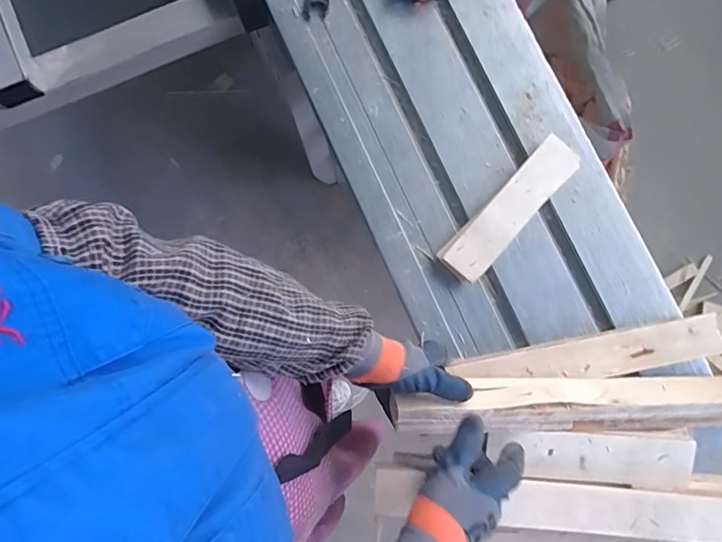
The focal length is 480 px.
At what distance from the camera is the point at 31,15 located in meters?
1.377

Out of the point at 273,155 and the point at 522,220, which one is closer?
the point at 522,220

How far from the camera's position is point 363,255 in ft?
4.560

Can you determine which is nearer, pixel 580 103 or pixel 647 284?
pixel 647 284

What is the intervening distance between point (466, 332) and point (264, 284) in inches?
11.63

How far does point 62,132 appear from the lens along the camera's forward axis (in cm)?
117.8

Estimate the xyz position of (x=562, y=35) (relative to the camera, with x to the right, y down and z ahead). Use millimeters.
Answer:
(498, -580, 1174)

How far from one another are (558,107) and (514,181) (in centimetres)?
13.3

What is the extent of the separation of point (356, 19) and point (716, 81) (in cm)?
136.7

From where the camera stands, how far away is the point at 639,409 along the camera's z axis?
50.8 cm

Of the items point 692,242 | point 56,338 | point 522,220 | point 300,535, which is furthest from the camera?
point 692,242

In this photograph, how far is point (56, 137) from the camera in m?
1.174

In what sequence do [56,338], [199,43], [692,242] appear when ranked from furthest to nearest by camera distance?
1. [692,242]
2. [199,43]
3. [56,338]

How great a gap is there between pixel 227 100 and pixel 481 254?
2.977 ft

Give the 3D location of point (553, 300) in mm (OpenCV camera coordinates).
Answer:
(245, 38, 598)

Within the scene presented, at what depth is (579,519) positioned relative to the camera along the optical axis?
49.3 cm

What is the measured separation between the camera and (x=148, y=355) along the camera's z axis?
24.5 centimetres

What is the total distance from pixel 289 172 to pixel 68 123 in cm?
53.9

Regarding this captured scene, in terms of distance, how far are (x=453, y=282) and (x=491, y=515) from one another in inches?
10.71

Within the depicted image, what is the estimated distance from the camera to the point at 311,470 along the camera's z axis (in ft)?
1.605

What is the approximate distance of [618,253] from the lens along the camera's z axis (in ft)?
2.001

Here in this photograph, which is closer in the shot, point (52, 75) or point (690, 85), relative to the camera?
point (52, 75)

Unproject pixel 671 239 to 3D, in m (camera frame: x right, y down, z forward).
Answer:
(0.963, -0.096, 1.452)
